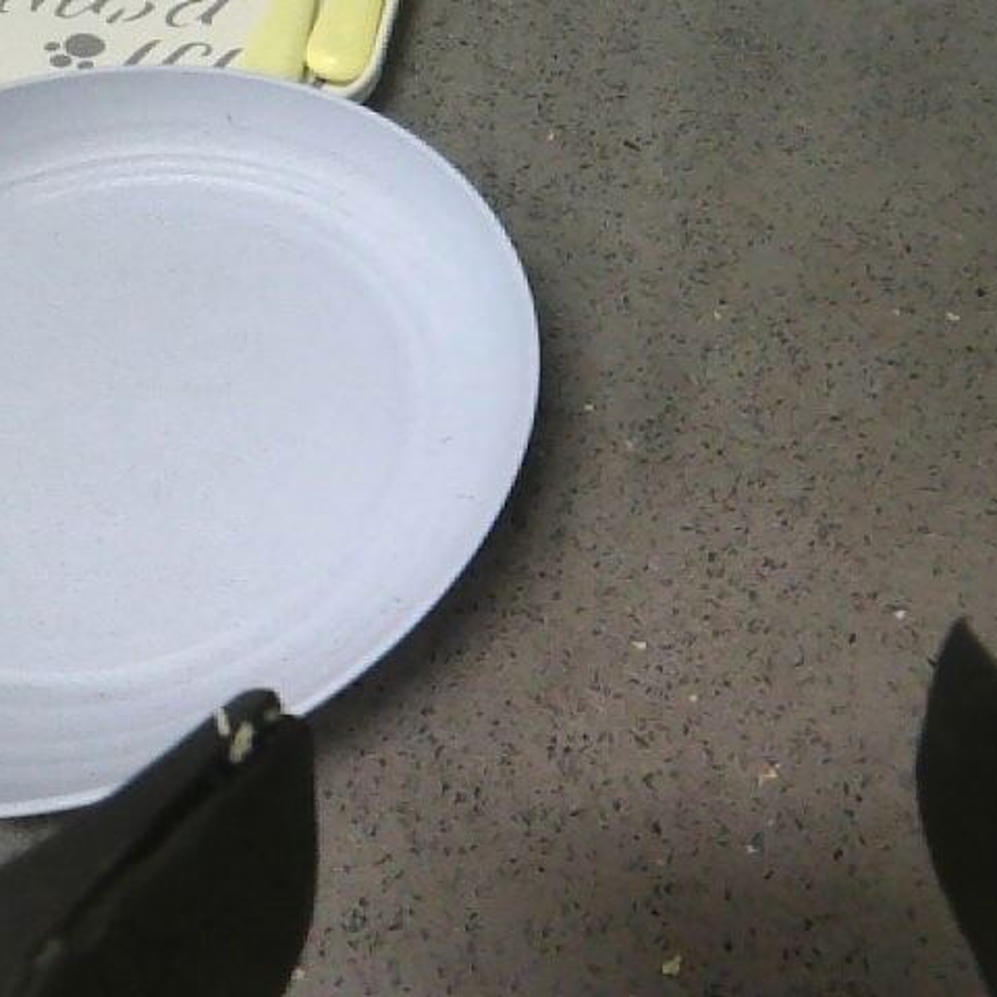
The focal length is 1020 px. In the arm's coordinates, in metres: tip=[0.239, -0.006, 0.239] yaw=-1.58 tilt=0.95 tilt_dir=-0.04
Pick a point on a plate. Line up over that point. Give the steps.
Plate: at (233, 322)
Going straight down, the gripper lands at: (598, 948)
Offset right in the image ≈ -0.105 m
Offset up in the image ≈ 0.168 m
Image right, in the arm's axes = (cos(yaw), sin(yaw)) = (cos(-1.58), sin(-1.58)) = (-0.009, -1.000)
Image up, in the arm's axes = (-sin(yaw), cos(yaw)) = (1.000, -0.009)
Move = offset right × image right + offset up × image up = -0.105 × (-0.009, -1.000) + 0.168 × (1.000, -0.009) = (0.169, 0.103) m
Target = tip + move = (0.239, -0.006) + (0.169, 0.103) = (0.408, 0.097) m
Length of the move = √(0.169² + 0.103²) = 0.198 m
Lined up to begin with (within 0.02 m)? 0.198 ≥ 0.02, so no
